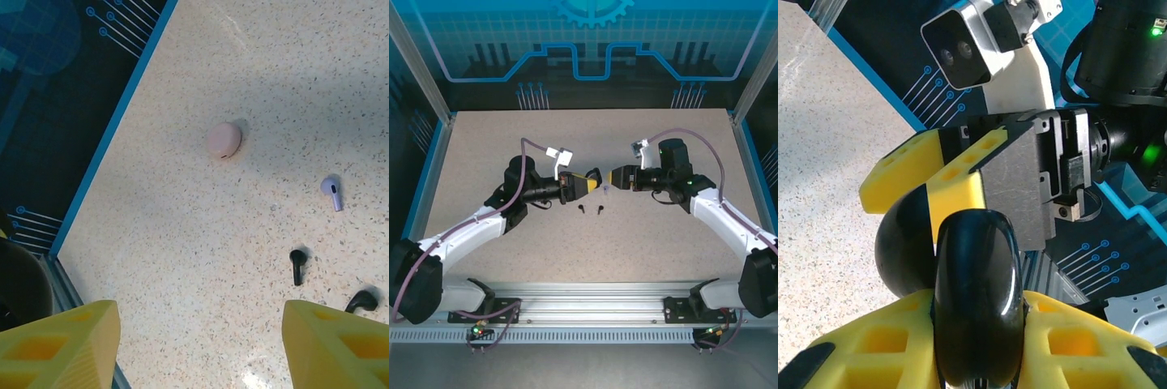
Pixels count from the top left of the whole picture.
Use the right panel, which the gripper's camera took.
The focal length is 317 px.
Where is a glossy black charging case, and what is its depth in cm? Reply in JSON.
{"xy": [979, 276], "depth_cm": 6.6}
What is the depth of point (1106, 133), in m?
0.205
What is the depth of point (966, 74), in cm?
17.5
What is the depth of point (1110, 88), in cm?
19.4
